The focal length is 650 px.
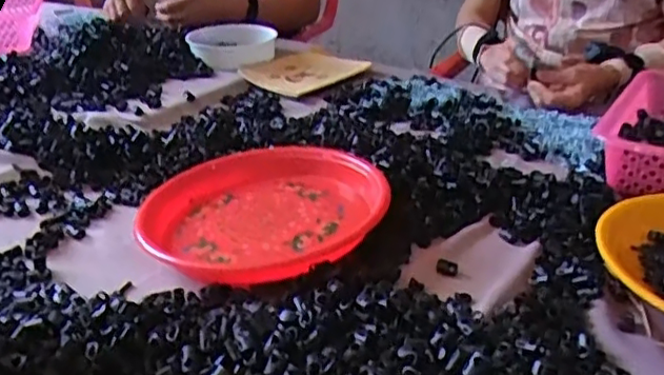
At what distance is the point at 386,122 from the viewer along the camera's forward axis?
966mm

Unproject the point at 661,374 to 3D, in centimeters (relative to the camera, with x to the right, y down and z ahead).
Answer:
(25.2, 14.3, 49.7)

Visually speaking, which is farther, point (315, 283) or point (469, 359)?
point (315, 283)

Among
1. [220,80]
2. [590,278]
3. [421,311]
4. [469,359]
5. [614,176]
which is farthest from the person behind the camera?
[220,80]

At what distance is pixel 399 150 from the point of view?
0.778 meters

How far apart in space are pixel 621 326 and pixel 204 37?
2.951ft

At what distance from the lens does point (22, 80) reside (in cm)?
101.1

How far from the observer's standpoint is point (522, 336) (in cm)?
51.8

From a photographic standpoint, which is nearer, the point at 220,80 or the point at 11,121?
the point at 11,121

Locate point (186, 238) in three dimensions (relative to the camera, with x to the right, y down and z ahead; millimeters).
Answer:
(-149, 53, 668)

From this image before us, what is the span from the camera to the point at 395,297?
54.7 cm

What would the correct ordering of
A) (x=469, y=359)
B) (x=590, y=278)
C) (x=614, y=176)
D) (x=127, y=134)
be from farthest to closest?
(x=127, y=134) → (x=614, y=176) → (x=590, y=278) → (x=469, y=359)

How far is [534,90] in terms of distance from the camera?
100.0 cm

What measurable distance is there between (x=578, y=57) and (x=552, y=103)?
0.125 m

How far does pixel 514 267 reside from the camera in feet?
2.063

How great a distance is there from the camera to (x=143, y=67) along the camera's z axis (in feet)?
3.600

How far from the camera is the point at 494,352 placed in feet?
1.612

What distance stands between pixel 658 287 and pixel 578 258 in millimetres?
71

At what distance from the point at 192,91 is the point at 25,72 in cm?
26.6

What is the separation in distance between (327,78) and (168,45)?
11.58 inches

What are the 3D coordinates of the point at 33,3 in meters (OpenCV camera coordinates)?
(-0.615, -0.378, 1.337)

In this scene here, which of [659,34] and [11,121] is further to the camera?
[659,34]

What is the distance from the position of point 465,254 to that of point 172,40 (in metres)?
0.757
